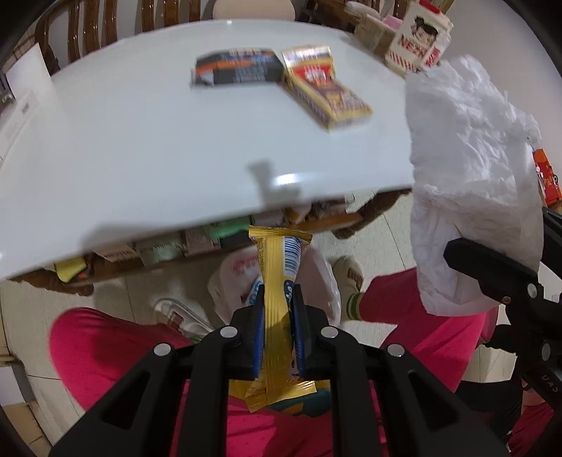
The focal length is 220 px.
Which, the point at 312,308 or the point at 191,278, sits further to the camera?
the point at 191,278

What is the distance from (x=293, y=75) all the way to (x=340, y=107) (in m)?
0.062

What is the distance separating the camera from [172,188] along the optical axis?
138 millimetres

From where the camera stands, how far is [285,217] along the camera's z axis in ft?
1.624

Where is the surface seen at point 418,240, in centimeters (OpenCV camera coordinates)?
(7.0, 0.2, 9.2)

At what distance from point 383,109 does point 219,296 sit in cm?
41.2

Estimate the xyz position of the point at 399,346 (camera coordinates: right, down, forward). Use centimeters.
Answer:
(4.4, 4.1, 6.3)

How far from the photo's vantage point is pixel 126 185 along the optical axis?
13.1 centimetres

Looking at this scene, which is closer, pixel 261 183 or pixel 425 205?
pixel 425 205

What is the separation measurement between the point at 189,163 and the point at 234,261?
1.021 feet

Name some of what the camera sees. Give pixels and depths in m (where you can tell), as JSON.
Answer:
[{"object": "black packet", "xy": [239, 70], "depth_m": 0.164}, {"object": "white table", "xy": [140, 140], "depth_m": 0.144}, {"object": "yellow snack wrapper", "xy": [281, 267], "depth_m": 0.108}, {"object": "tissue", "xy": [467, 168]}, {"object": "yellow-purple box", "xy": [326, 95], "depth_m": 0.172}, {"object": "white plastic bag", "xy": [239, 277], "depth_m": 0.506}]

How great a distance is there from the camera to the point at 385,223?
79.0cm

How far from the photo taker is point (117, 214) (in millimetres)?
124

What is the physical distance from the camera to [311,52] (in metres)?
0.165

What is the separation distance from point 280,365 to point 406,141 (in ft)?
0.861

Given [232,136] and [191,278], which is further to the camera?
[191,278]

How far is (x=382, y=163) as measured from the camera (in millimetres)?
186

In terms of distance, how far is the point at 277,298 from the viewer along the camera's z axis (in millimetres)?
97
